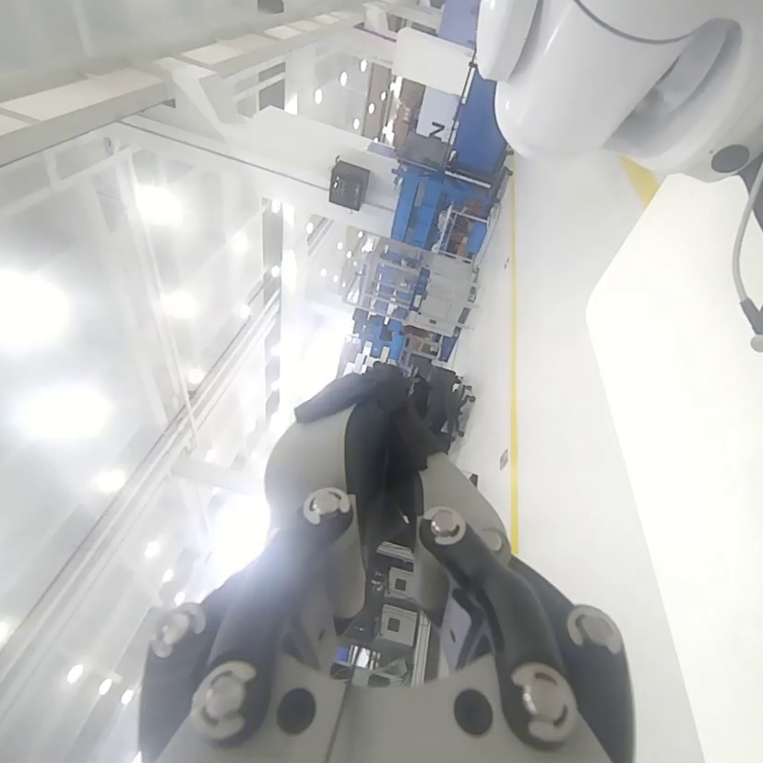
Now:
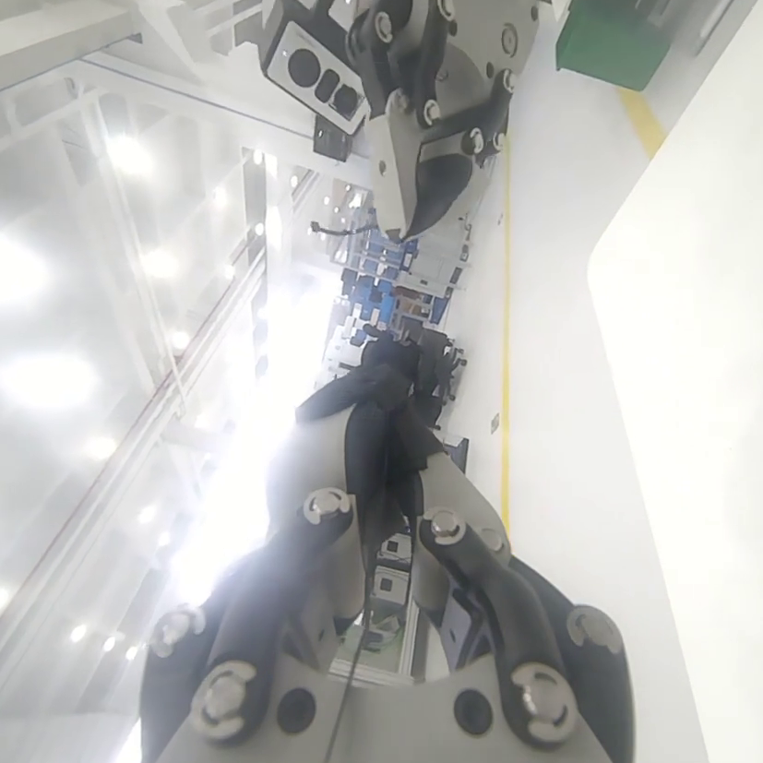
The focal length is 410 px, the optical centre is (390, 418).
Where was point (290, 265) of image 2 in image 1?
[303, 305]
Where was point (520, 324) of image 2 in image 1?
[527, 361]
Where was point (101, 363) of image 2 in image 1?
[117, 398]
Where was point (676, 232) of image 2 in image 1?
[664, 279]
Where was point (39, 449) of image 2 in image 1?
[50, 481]
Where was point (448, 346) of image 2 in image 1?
[457, 383]
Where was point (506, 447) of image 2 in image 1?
[514, 481]
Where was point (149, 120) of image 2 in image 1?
[176, 173]
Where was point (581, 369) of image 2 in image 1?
[587, 405]
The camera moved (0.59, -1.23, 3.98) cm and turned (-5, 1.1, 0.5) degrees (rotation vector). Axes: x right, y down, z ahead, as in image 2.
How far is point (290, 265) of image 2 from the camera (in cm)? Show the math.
Match in image 1: (303, 305)
Lens distortion: small
Corrected for the turn = (303, 305) rotated by (5, -1.1, -0.5) degrees = (291, 266)
Parallax in x = 291 − 290 = 1 px, too small to triangulate
Depth by eye ≈ 1041.8 cm
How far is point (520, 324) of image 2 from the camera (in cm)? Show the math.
Match in image 1: (527, 361)
Lens distortion: small
Corrected for the turn = (527, 361) rotated by (5, -1.1, -0.5) degrees = (520, 323)
Parallax in y = 323 − 324 = -1 px, too small to triangulate
Depth by eye ≈ 305.5 cm
